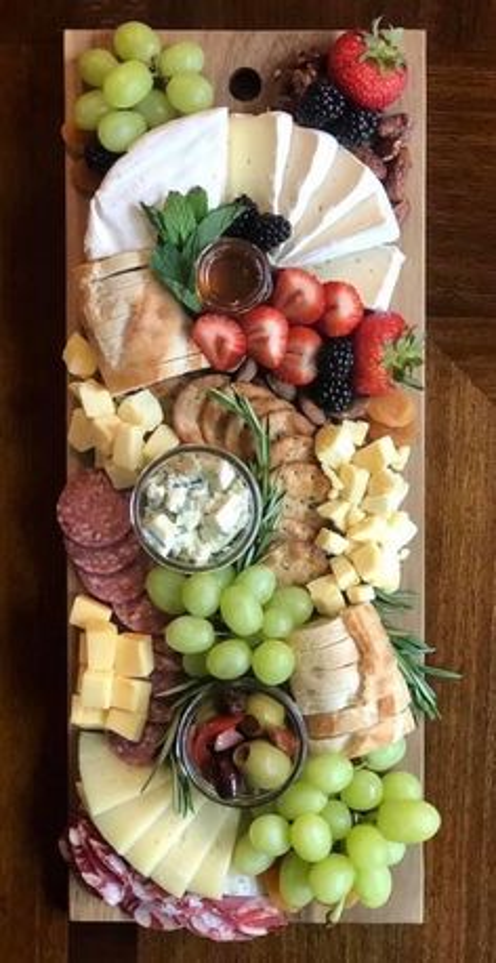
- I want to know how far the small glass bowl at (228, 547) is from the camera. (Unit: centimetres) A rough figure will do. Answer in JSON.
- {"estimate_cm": 98}
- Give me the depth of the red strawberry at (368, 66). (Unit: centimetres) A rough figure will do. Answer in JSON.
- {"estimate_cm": 100}
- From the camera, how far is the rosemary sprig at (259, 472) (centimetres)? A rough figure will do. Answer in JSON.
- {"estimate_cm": 99}
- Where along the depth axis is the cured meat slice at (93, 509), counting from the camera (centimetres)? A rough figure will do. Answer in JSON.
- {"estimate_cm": 101}
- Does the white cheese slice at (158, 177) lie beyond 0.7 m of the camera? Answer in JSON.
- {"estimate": true}
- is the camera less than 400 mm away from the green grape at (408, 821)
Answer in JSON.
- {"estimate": false}
